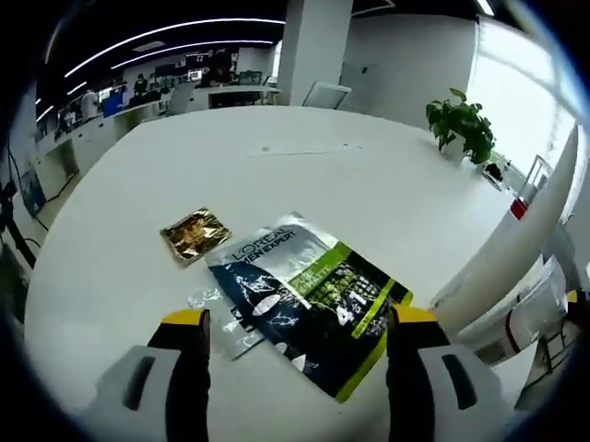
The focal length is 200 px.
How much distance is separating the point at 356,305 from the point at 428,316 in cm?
7.8

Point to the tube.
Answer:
(513, 244)

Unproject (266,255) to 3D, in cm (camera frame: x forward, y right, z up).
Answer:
(17.2, -2.9, -3.1)

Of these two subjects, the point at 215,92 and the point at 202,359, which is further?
the point at 215,92

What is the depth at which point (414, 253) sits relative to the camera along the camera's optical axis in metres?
0.20

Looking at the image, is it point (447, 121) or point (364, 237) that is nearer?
point (364, 237)

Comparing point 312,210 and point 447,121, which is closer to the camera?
point 312,210

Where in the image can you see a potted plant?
[460, 121]

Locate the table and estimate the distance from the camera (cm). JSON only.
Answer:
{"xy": [369, 175], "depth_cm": 33.8}

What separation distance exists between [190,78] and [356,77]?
3.67 metres

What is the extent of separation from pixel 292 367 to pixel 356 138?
57.0 cm

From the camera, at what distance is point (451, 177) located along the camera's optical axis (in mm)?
454

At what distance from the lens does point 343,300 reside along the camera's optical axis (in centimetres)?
14.9

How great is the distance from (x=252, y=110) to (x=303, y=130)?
1.095ft

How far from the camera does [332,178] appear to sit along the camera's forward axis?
0.31 m

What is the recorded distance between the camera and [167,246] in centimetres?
16.8

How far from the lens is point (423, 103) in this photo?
180.4cm

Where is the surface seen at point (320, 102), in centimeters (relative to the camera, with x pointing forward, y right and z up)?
(102.5, 12.5, 71.8)

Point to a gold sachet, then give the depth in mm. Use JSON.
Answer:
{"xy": [194, 233], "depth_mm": 185}

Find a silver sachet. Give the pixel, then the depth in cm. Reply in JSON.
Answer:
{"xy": [226, 319], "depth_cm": 12.7}

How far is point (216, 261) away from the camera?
15.8cm

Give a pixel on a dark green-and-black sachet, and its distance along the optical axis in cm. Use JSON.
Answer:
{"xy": [309, 299], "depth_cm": 14.5}

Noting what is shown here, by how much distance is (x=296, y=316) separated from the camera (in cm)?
13.3
